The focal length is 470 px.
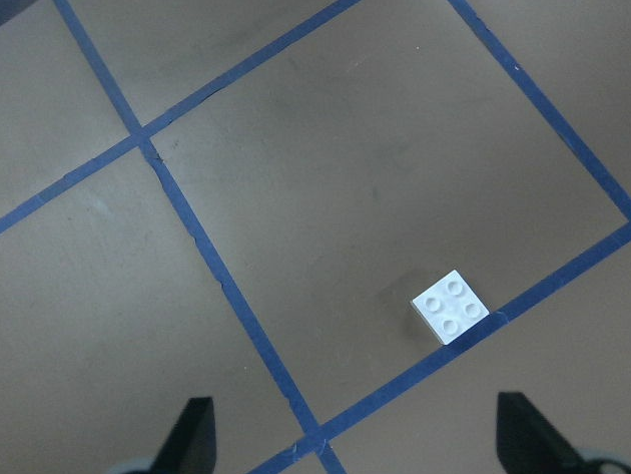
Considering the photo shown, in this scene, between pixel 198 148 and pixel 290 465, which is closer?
pixel 290 465

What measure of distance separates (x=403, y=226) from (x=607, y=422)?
0.539ft

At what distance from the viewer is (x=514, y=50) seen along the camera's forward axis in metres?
0.31

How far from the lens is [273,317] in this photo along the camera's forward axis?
30.1 cm

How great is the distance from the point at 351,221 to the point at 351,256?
2.3cm

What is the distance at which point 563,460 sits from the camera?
109 mm

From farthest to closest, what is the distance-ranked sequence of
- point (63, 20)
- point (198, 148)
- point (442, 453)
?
point (63, 20) > point (198, 148) > point (442, 453)

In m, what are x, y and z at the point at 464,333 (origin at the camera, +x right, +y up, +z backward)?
(0.091, -0.059, -0.286)

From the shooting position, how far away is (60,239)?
32.7cm

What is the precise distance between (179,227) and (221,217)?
0.03 m

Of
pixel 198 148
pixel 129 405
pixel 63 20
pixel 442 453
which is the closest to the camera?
pixel 442 453

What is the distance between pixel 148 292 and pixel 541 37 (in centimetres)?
31.5

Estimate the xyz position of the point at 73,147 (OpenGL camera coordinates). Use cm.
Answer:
(-17.5, 6.5, -33.8)

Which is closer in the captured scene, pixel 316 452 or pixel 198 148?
pixel 316 452

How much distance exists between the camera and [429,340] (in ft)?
0.94

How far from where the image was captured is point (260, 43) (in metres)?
0.34

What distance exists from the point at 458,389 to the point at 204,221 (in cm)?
19.5

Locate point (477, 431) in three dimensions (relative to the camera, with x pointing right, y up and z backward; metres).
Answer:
(0.096, -0.115, -0.275)

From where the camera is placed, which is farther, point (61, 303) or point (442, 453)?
point (61, 303)

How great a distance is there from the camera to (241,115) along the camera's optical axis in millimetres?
328

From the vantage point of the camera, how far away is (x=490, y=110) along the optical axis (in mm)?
308

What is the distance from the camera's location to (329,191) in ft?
1.02

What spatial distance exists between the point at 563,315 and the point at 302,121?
0.21 metres
